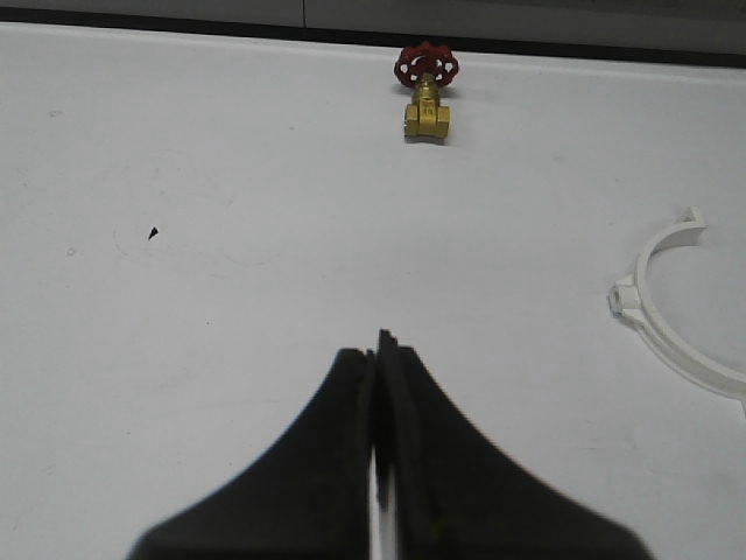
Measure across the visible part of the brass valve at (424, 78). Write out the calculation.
True size ≈ 7.6 cm
Edge pixels: (421, 135), (427, 42)
Size in pixels = sqrt((427 - 421)^2 + (135 - 42)^2) = 93 px
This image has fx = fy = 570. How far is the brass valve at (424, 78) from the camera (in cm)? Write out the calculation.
Depth = focal length * true size / size in pixels = 570 * 7.6 / 93 = 46.6 cm
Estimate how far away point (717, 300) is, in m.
0.383
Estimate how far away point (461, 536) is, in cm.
5.9
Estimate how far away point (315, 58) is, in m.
0.520
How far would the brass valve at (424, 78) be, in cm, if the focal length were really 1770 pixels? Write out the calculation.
Depth = focal length * true size / size in pixels = 1770 * 7.6 / 93 = 144.6 cm
